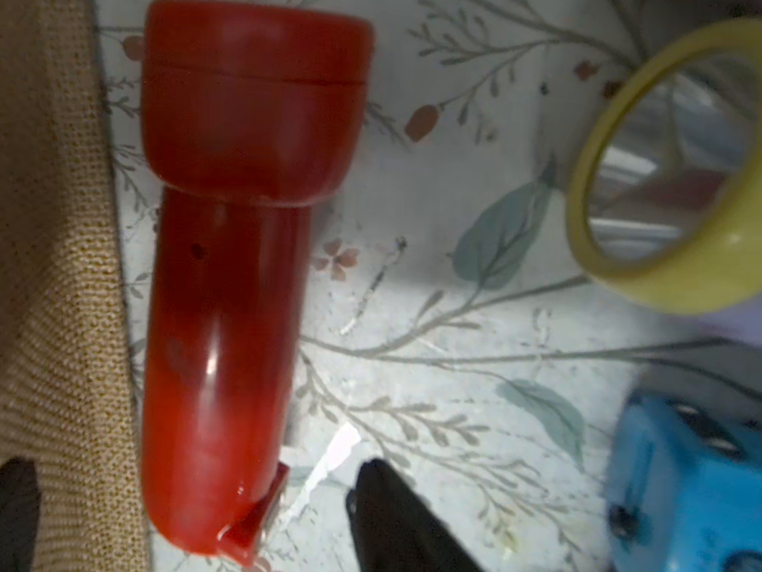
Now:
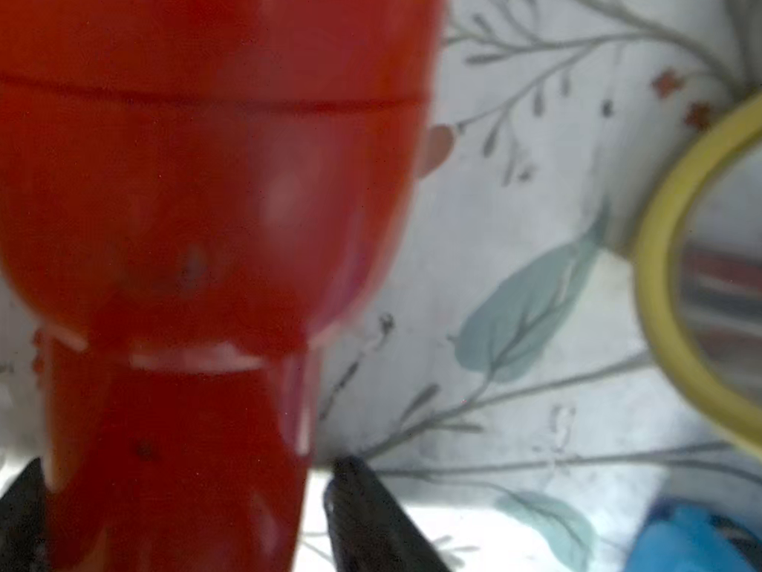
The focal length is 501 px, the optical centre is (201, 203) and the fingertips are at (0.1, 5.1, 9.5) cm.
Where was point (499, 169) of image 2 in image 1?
[471, 133]
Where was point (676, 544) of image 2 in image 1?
[638, 418]
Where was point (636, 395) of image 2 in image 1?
[600, 301]
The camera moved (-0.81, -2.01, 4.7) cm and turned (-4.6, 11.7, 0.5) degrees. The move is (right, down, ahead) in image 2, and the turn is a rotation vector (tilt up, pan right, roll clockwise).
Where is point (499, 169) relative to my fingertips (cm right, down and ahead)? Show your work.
Same point in image 1: (471, 133)
Lens distortion: small
Corrected for the turn = (471, 133) rotated by (4.6, -11.7, -0.5) degrees = (353, 97)
Disparity in x = 353 - 499 = -146 px
Pixels from centre = 353 - 201 = 152 px
Depth = (focal length * move right - pixels from centre * move ahead) / disparity = (501 * (-0.81) - 152 * 4.7) / (-146) = (-405.81 - 714.4) / (-146) = -1120.21 / (-146) = 7.7 cm
Right of the camera = (x - centre x) * depth / focal length = (499 - 201) * 7.7 / 501 = 4.6 cm
Down from the camera = (y - centre y) * depth / focal length = (169 - 203) * 7.7 / 501 = -0.5 cm
From the fingertips = (right, down, depth) - fingertips = (4.6, -0.5, 7.7) - (0.1, 5.1, 9.5) = (4.5, -5.6, -1.8) cm
Is that point where the fingertips would close? no
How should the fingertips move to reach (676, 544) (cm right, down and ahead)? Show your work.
Same point in image 1: (638, 418)
Lens distortion: small
Corrected for the turn = (638, 418) rotated by (4.6, -11.7, -0.5) degrees = (476, 344)
Disparity in x = 476 - 676 = -200 px
Pixels from centre = 476 - 201 = 275 px
Depth = (focal length * move right - pixels from centre * move ahead) / disparity = (501 * (-0.81) - 275 * 4.7) / (-200) = (-405.81 - 1292.5) / (-200) = -1698.31 / (-200) = 8.5 cm
Right of the camera ≈ 8.1 cm
Down from the camera ≈ 5.4 cm
From the fingertips = (right, down, depth) - fingertips = (8.1, 5.4, 8.5) - (0.1, 5.1, 9.5) = (8.0, 0.3, -1.0) cm
Is that point where the fingertips would close? no
